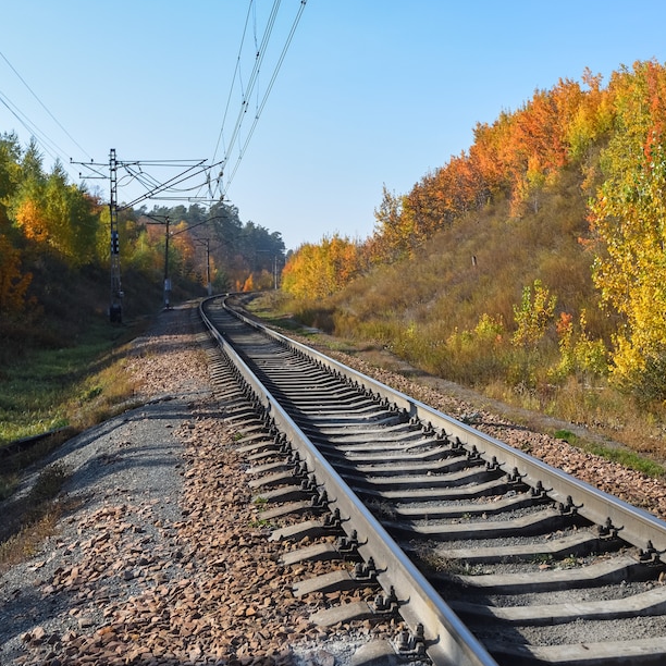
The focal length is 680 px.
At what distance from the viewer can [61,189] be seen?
44.4m

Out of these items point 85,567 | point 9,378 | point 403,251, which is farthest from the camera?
point 403,251

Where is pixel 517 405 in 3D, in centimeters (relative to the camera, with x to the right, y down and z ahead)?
(296, 116, 1087)

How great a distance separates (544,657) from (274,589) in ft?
5.46

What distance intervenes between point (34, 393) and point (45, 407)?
1993 millimetres

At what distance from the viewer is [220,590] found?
4160 mm

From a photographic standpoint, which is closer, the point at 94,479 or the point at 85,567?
the point at 85,567

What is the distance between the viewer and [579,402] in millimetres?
10338

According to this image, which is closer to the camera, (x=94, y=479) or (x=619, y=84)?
(x=94, y=479)

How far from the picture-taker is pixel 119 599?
4.21 m

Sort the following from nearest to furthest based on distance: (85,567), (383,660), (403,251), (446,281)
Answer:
1. (383,660)
2. (85,567)
3. (446,281)
4. (403,251)

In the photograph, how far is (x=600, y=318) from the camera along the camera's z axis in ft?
47.6

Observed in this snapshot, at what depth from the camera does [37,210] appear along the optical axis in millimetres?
42352

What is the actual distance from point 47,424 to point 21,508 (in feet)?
19.4

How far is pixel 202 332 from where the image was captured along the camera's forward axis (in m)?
24.3

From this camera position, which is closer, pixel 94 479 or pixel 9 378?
pixel 94 479

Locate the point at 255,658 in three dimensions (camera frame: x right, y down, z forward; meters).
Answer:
(-0.38, 1.60, 3.32)

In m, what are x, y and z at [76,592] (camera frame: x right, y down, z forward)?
(-1.66, 1.68, 4.39)

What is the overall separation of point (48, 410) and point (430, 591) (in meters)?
13.0

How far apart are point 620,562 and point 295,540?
2163 mm

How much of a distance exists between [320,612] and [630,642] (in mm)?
1578

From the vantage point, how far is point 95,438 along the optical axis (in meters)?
9.67

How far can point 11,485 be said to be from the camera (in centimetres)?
873
